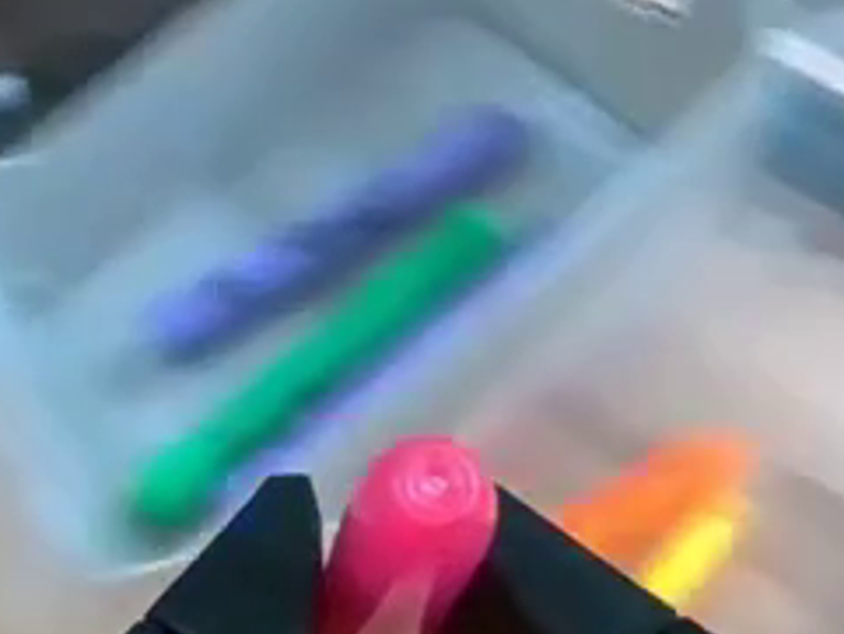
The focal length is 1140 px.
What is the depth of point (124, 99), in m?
0.319
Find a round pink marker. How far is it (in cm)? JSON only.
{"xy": [414, 534], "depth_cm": 8.5}
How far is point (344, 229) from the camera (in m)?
0.321
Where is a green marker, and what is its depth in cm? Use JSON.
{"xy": [432, 271], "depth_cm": 30.7}
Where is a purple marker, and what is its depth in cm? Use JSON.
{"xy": [471, 152], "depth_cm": 32.3}
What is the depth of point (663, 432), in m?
0.288
